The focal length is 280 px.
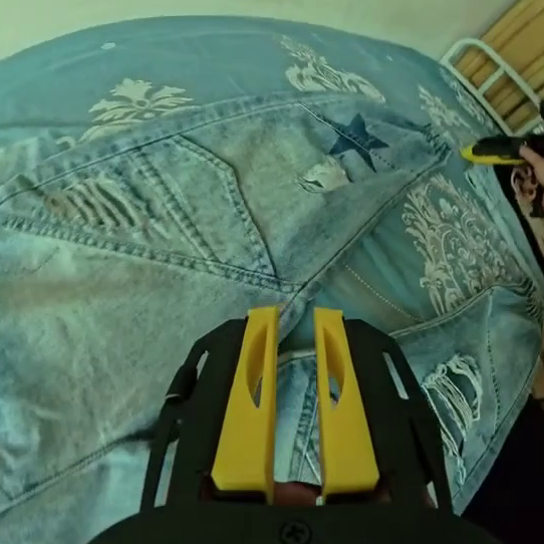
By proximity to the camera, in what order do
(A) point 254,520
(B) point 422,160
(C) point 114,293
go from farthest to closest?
(B) point 422,160 > (C) point 114,293 > (A) point 254,520

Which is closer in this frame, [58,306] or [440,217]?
[58,306]

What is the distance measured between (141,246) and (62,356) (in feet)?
0.421

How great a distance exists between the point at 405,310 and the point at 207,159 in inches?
12.72

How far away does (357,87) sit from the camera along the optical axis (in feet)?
1.849

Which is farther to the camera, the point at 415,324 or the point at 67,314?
the point at 415,324

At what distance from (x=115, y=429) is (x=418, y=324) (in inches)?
14.26

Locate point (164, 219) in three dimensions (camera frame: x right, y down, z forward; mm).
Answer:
(-114, -58, 291)

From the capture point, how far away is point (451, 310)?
0.386m

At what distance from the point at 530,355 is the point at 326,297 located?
480 millimetres

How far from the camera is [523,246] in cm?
53.9

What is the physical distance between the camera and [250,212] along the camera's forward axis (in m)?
0.329

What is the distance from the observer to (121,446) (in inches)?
7.26

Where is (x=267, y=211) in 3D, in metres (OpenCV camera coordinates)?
(-0.006, -0.073, 0.338)

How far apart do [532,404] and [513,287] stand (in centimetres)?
23.9

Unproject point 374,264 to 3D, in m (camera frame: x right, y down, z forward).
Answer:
(0.135, -0.013, 0.360)

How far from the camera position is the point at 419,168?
0.497m

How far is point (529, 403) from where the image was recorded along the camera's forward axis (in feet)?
1.138

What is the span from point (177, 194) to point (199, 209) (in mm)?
32

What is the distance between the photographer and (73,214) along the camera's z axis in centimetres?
26.2

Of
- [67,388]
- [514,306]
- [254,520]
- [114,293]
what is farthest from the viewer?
[514,306]

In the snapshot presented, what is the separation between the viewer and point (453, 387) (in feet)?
0.985

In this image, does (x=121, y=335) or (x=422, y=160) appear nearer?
(x=121, y=335)
